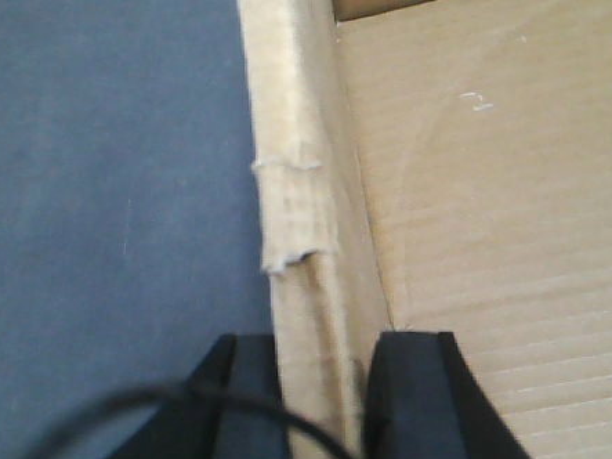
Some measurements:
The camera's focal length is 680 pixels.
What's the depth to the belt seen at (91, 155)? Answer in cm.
57.1 centimeters
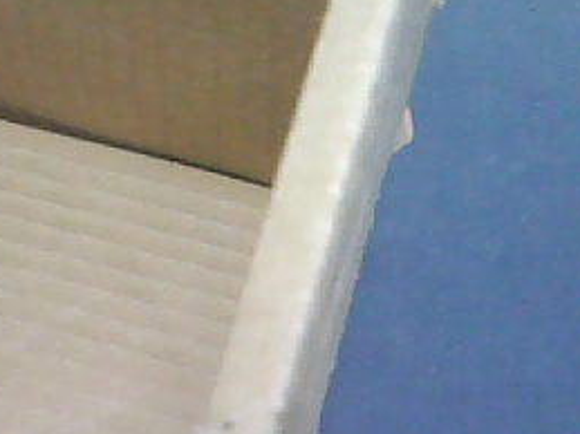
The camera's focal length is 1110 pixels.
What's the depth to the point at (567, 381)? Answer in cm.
58.2 centimeters
